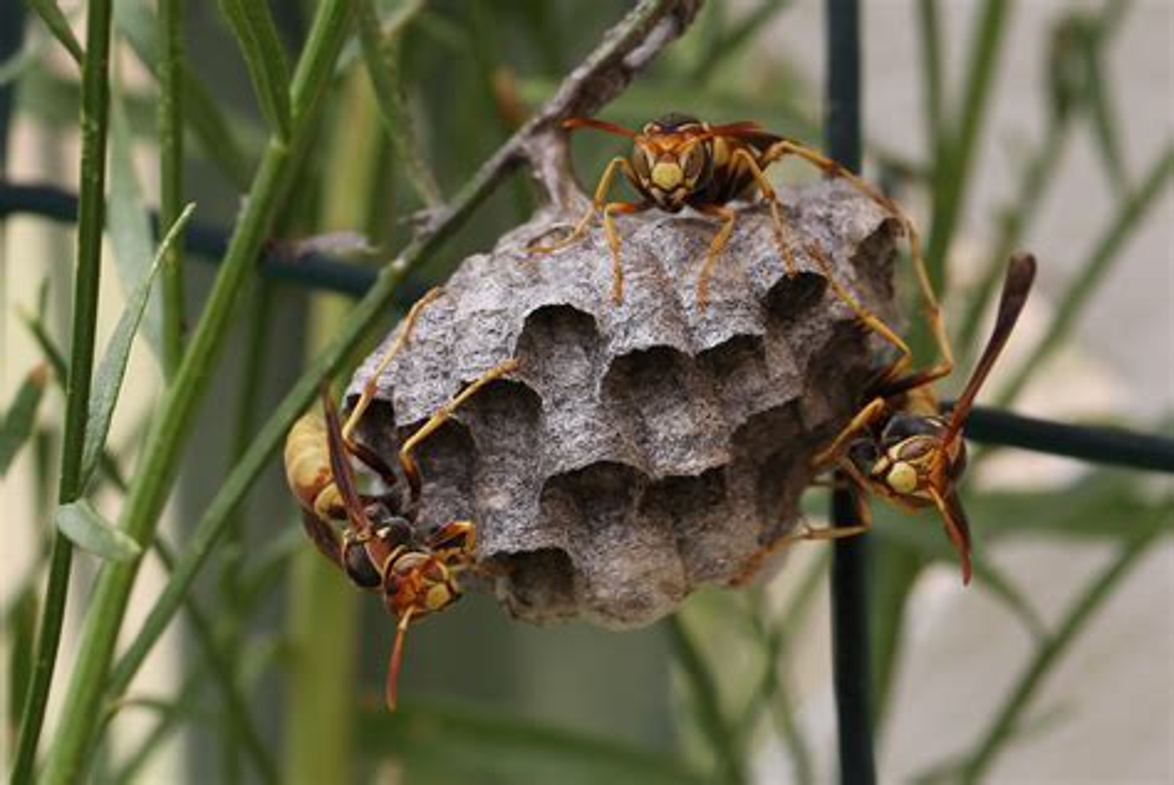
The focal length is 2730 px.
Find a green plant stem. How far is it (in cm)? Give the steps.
Position in the image: (288, 419)
Edges: (110, 687), (496, 157)
Size in pixels = √((496 − 110)² + (687 − 157)²) = 656 px
Real size ≈ 4.3 cm
Distance = focal length × real size / size in pixels = 2730 × 4.3 / 656 = 17.9 cm
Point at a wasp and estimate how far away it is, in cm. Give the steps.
Position in the image: (385, 513)
Edges: (395, 706), (409, 315)
Size in pixels = √((409 − 395)² + (706 − 315)²) = 391 px
Real size ≈ 2.5 cm
Distance = focal length × real size / size in pixels = 2730 × 2.5 / 391 = 17.5 cm
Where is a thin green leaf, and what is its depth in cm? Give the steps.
Position in the image: (120, 357)
Edges: (82, 486), (186, 206)
Size in pixels = √((186 − 82)² + (486 − 206)²) = 299 px
Real size ≈ 1.8 cm
Distance = focal length × real size / size in pixels = 2730 × 1.8 / 299 = 16.4 cm
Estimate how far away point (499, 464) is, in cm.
17.7
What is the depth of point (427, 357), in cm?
17.4
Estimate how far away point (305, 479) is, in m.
0.175
